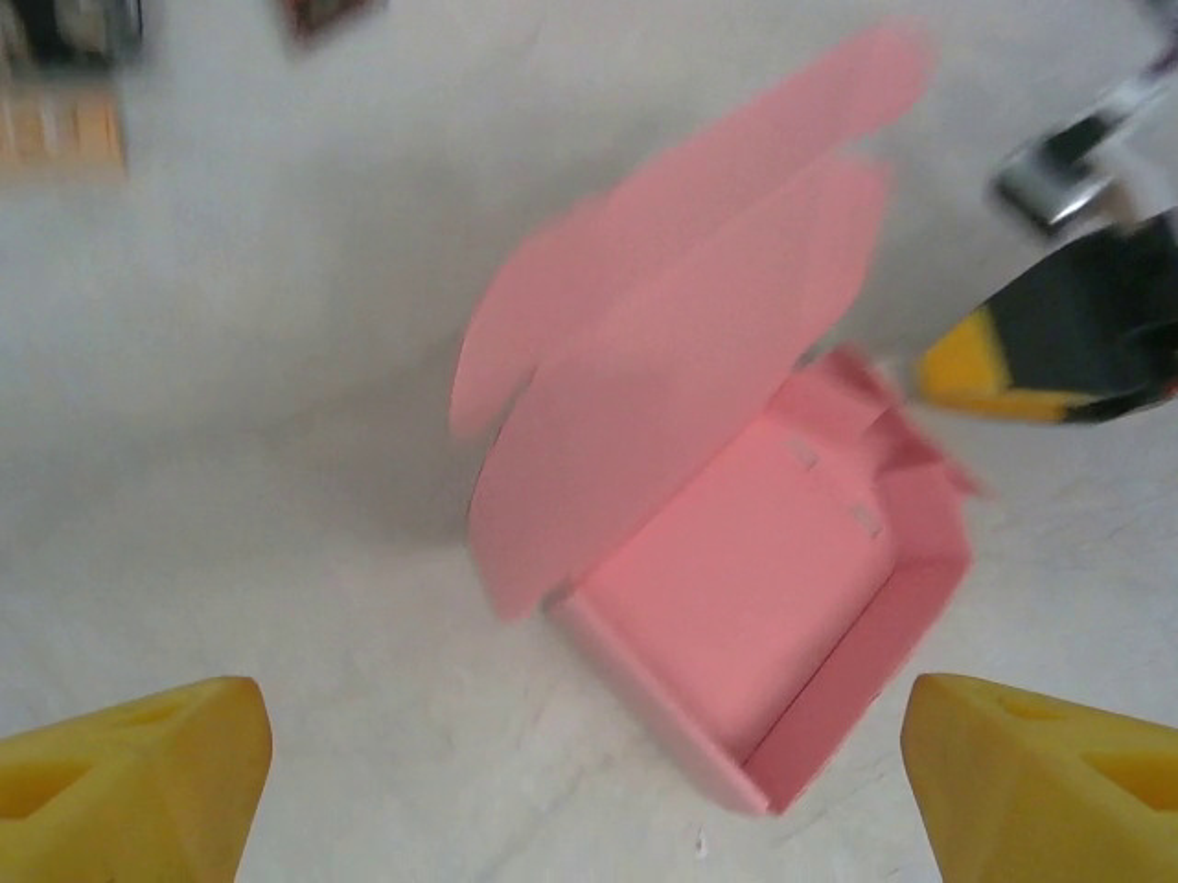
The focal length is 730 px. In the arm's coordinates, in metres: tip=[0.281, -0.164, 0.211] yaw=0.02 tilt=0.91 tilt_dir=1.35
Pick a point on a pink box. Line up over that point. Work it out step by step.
Pink box: at (733, 519)
Going straight down, the gripper lands at: (422, 750)
Error right in the image ≈ 0.130 m
Error up in the image ≈ 0.096 m
Image right, in the arm's axes = (cos(yaw), sin(yaw)) = (cos(0.02), sin(0.02)) = (1.000, 0.020)
Image up, in the arm's axes = (-sin(yaw), cos(yaw)) = (-0.020, 1.000)
Move = error right · image right + error up · image up = 0.130 · (1.000, 0.020) + 0.096 · (-0.020, 1.000) = (0.128, 0.099) m
New position = tip + move = (0.281, -0.164) + (0.128, 0.099) = (0.409, -0.065) m
Distance to move = √(0.128² + 0.099²) = 0.162 m
Already lined up (within 0.02 m)? 0.162 ≥ 0.02, so no
